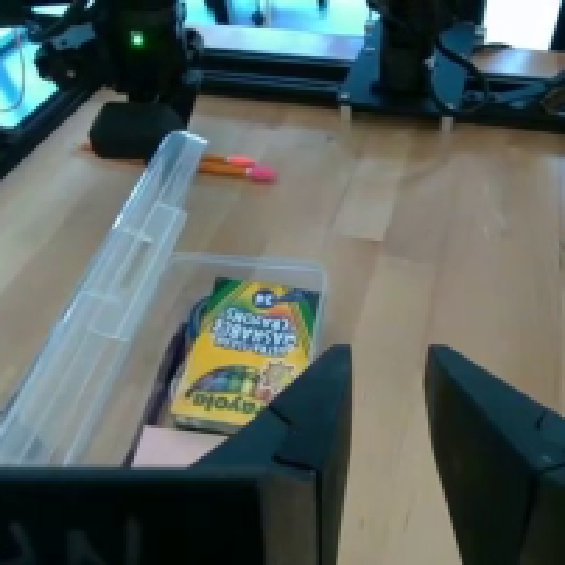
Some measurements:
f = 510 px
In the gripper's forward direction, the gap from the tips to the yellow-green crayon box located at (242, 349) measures 7.1 inches.
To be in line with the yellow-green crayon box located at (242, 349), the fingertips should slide 2.8 inches to the left.
